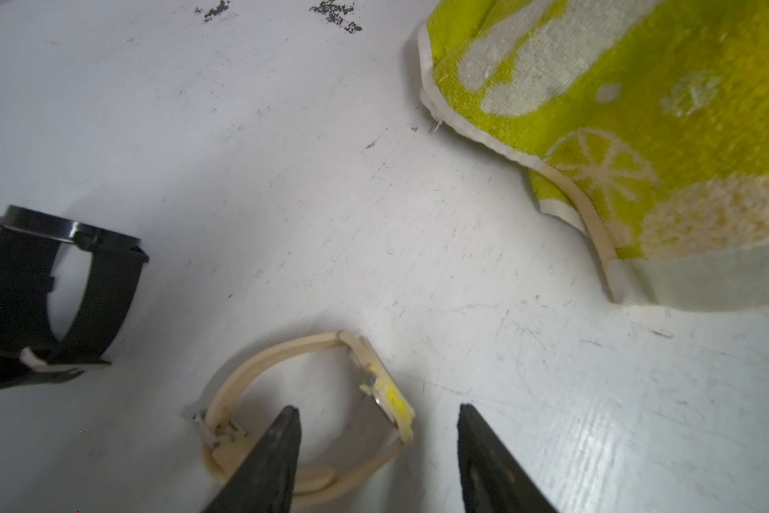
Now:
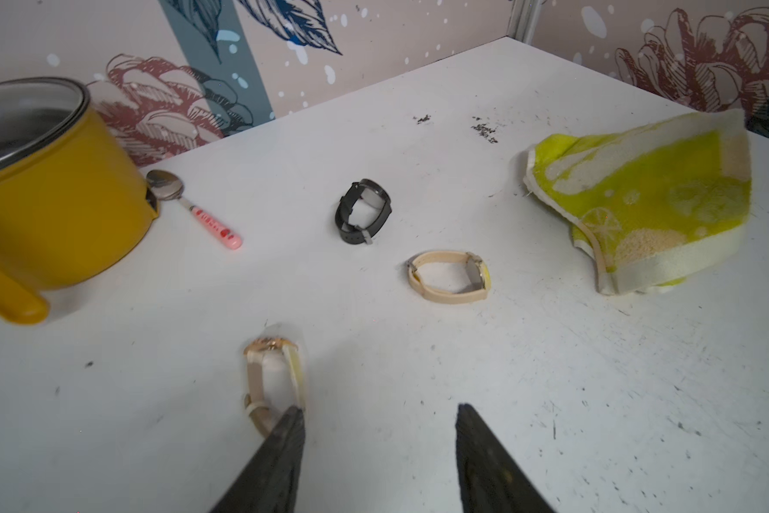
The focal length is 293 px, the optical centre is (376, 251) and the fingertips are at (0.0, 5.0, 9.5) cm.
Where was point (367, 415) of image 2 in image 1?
out of view
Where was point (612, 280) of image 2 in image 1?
[637, 277]
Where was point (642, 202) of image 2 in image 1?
[726, 104]
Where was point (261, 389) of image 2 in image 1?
out of view
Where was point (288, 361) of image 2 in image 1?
out of view
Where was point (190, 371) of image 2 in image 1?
out of view
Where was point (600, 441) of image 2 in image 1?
out of view
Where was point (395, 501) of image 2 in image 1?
out of view
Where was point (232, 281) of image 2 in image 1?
out of view
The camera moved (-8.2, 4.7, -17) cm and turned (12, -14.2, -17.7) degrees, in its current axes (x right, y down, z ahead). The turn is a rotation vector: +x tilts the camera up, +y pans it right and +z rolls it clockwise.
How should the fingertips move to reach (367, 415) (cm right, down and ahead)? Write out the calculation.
In image 1: out of view, so can't triangulate
Estimated depth ≈ 21.4 cm
Right of the camera ≈ -0.7 cm
Down from the camera ≈ 11.2 cm
From the fingertips = (right, down, depth) - fingertips = (-0.7, 11.2, 21.4) - (0.0, 5.0, 9.5) = (-0.7, 6.2, 11.9) cm
Between the fingers? no
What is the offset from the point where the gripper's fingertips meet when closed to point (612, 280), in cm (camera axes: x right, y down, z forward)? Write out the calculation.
In image 1: (637, 277)
Lens distortion: small
Corrected for the turn = (637, 277) rotated by (-12, 14.2, 17.7) degrees = (800, 491)
Disparity in y = 491 - 280 = 211 px
Pixels from centre = 491 - 251 = 240 px
Depth = (focal length × move down - pixels from centre × move ahead) / disparity = (293 × 4.7 - 240 × (-17)) / 211 = (1377.1 - (-4080)) / 211 = 5457.1 / 211 = 25.9 cm
Right of the camera ≈ 20.9 cm
Down from the camera ≈ 2.4 cm
From the fingertips = (right, down, depth) - fingertips = (20.9, 2.4, 25.9) - (0.0, 5.0, 9.5) = (20.9, -2.6, 16.4) cm
Between the fingers? no
